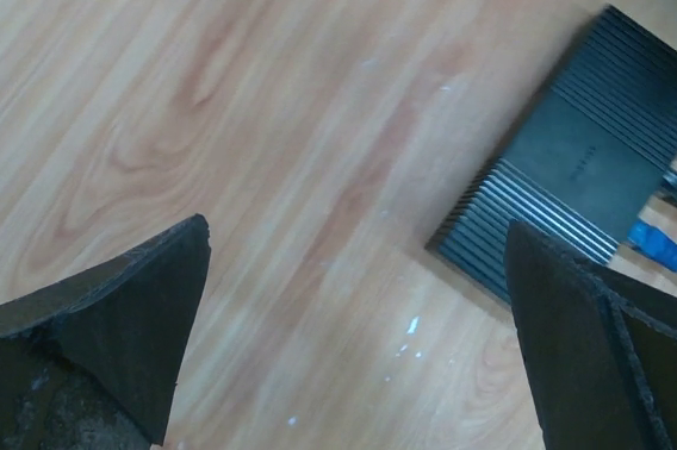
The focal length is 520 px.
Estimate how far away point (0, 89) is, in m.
0.25
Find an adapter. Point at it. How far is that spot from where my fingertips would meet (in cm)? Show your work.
Where the fingertips would meet: pixel (354, 229), depth ≈ 14.9 cm
Adapter: pixel (570, 181), depth ≈ 22.4 cm
Forward = object depth - fingertip depth = 22.4 - 14.9 = 7.5 cm
Right of the fingertips ≈ 9.3 cm
Down from the fingertips ≈ -1.2 cm
Distance = sqrt(forward^2 + right^2 + down^2) = sqrt(7.5^2 + 9.3^2 + (-1.2)^2) = 12.0 cm
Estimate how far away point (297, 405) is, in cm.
23.5
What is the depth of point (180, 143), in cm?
24.7
